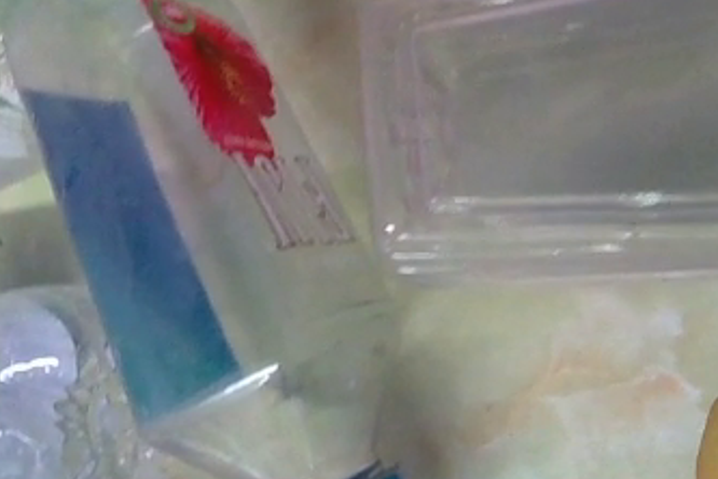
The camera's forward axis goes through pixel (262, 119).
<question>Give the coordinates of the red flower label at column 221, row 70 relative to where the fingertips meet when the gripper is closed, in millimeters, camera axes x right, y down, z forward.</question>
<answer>(-11, -48, 101)</answer>
